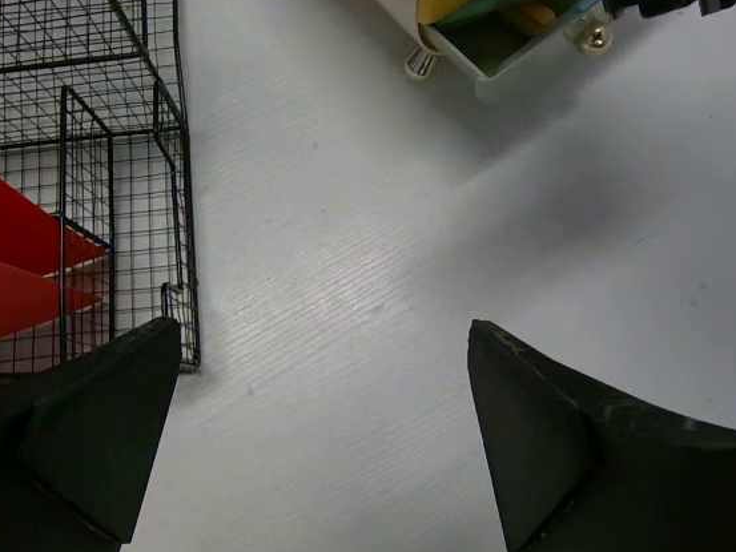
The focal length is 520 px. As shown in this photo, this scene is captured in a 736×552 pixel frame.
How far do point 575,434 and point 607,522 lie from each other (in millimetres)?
13

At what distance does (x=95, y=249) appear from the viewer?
34.8cm

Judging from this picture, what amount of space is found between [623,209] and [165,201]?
0.34 m

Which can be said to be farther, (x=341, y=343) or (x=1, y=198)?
(x=341, y=343)

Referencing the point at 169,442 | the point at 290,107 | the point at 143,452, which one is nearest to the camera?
the point at 143,452

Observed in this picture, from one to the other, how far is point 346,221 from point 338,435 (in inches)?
5.93

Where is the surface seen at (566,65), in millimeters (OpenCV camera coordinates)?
(160, -170, 427)

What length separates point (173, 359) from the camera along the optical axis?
0.14 meters

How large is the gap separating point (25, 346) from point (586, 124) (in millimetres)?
444

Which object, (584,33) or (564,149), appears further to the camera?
(564,149)

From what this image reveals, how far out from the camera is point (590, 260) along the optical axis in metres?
0.39

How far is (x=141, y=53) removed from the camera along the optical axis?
30.6 centimetres

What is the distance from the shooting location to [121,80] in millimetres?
402

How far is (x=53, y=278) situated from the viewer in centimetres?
35.1

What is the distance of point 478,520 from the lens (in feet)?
1.11

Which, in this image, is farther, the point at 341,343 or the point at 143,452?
the point at 341,343

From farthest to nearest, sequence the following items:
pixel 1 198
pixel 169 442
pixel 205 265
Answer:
pixel 205 265 > pixel 169 442 > pixel 1 198

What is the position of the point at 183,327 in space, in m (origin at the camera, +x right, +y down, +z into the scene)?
(-0.128, 0.036, 0.354)

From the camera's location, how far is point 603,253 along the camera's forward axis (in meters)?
0.39

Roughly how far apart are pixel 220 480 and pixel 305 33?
0.35 metres

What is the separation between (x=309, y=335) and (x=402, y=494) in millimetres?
120

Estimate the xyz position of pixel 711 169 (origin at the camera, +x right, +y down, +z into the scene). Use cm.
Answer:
(26.3, -8.2, 41.0)

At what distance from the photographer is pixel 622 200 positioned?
0.40 meters
